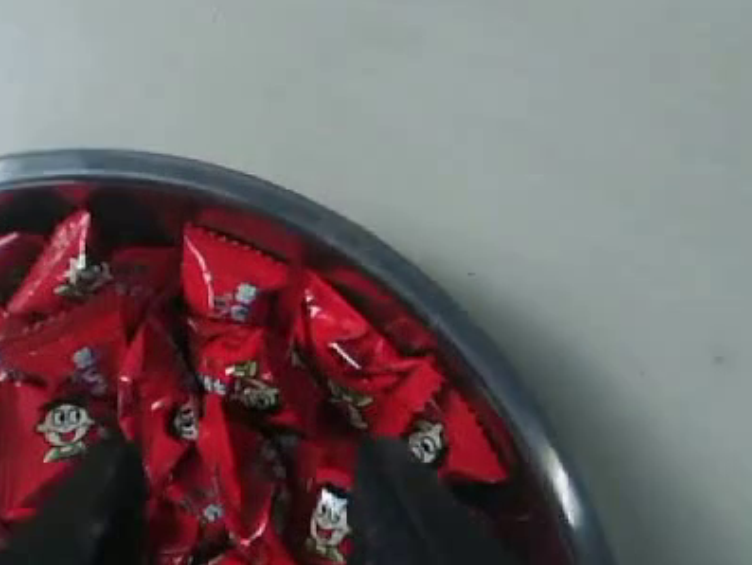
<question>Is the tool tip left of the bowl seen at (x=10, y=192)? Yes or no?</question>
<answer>No</answer>
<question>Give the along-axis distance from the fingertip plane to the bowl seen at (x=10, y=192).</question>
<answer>10.7 cm</answer>
